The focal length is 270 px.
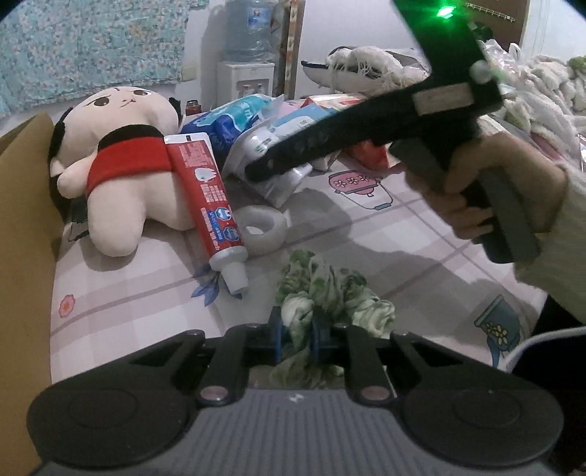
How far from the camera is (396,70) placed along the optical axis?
35.9 cm

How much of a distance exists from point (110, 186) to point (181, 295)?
0.318 feet

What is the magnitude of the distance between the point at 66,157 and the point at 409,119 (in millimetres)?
284

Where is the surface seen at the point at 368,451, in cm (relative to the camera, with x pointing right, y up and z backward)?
(1.5, -3.9, -4.3)

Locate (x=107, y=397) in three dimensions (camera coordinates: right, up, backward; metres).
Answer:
(-0.048, -0.037, -0.051)

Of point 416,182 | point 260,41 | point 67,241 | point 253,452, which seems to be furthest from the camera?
point 260,41

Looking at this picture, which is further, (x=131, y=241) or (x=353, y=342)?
(x=131, y=241)

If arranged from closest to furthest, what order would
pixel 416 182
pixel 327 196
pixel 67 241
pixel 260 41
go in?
pixel 416 182 → pixel 67 241 → pixel 327 196 → pixel 260 41

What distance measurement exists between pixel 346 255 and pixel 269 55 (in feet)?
5.058

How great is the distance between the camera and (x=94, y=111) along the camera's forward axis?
0.181 meters

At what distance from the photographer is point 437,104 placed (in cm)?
11.2

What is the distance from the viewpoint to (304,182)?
0.288 m

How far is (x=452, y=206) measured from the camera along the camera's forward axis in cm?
15.0

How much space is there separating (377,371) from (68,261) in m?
0.237

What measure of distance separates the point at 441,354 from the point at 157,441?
8.1 cm

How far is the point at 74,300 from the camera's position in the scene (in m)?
0.150

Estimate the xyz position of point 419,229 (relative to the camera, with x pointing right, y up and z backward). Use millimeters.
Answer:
(125, 22, -260)

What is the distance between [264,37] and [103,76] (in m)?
0.906

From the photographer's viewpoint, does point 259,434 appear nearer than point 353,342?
Yes

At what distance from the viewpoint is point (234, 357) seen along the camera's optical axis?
0.255ft

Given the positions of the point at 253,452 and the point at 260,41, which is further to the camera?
the point at 260,41

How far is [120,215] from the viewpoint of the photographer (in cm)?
16.7

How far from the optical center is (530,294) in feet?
0.676
